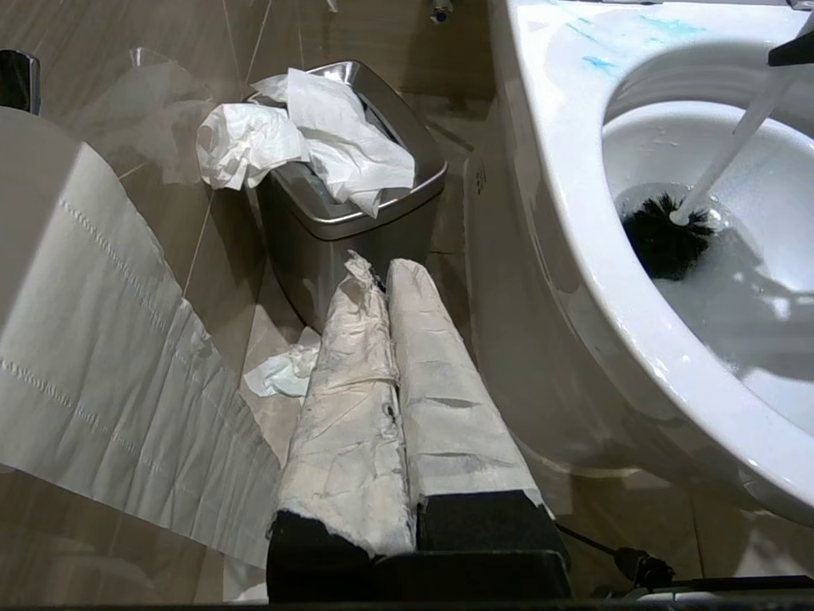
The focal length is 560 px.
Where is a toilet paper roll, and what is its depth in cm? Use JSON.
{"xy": [3, 342], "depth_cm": 15.2}
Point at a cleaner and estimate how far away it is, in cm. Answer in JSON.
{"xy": [666, 227], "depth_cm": 60.5}
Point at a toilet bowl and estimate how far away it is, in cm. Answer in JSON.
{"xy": [693, 378], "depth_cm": 34.3}
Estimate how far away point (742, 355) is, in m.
0.52
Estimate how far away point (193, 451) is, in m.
0.32
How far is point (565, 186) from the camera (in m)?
0.42
